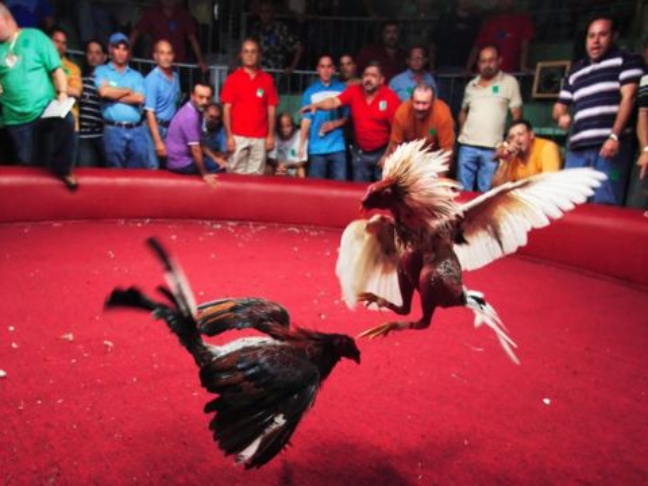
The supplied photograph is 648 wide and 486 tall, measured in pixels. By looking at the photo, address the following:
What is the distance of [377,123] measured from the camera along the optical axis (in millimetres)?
4031

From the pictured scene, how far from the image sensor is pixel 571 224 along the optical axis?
120 inches

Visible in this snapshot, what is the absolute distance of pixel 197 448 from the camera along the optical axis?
1.31 meters

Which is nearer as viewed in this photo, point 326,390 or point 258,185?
point 326,390

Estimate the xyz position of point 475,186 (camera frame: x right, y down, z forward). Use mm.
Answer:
(1285, -474, 4062)

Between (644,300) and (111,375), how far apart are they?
2.70 metres

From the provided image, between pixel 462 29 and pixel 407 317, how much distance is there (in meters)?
4.03

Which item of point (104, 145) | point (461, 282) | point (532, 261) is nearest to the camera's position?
point (461, 282)

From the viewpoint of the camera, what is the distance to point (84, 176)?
138 inches

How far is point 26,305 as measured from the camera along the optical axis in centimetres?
212

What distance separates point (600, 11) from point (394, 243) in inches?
234

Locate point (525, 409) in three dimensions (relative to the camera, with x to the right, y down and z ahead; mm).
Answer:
(671, 555, 1599)

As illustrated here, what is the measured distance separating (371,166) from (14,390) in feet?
10.8

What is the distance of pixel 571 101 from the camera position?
3388mm

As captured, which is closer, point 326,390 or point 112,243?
point 326,390

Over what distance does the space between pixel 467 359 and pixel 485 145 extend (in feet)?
8.02

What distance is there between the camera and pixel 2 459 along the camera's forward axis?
4.01ft

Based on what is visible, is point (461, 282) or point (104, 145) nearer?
point (461, 282)

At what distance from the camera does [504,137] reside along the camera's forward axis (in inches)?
167

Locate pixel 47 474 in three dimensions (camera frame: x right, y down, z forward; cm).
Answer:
(-69, 58, 119)

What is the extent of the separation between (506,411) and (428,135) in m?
2.47

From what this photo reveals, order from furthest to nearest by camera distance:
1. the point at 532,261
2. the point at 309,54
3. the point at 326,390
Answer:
1. the point at 309,54
2. the point at 532,261
3. the point at 326,390

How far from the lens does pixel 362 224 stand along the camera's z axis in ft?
3.70
